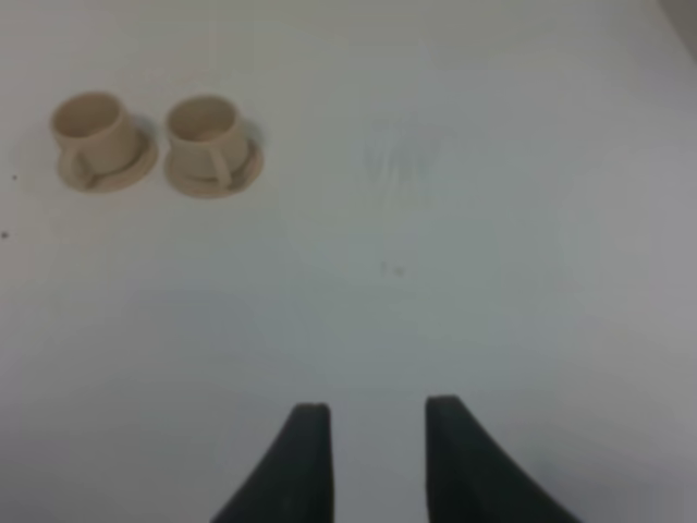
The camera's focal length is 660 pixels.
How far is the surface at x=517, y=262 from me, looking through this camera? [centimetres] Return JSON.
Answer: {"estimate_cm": 47.5}
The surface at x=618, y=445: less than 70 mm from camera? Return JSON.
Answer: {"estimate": false}
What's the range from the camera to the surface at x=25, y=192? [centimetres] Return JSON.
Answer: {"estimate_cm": 52.0}
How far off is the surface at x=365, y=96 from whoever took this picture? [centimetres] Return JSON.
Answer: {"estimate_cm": 58.9}
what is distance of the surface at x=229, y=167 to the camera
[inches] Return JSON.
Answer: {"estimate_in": 20.2}
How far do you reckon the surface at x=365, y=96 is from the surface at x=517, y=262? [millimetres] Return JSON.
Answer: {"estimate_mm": 214}
